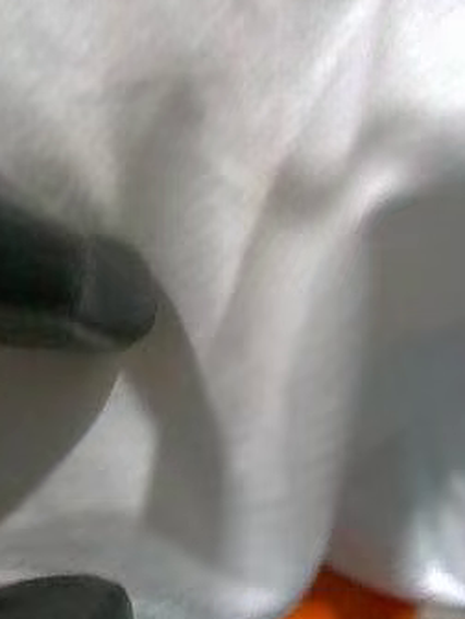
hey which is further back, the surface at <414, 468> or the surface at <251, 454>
the surface at <414, 468>
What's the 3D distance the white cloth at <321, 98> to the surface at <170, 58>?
0.7 inches
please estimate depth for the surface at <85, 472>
4.2 inches
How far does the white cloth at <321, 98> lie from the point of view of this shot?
3.7 inches
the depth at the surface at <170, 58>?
3.6 inches
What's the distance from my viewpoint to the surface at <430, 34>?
3.7 inches
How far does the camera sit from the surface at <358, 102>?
3.7 inches
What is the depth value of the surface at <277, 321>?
4.0 inches
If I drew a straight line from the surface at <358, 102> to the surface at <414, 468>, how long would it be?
4.0 inches
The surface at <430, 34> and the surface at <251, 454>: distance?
2.3 inches
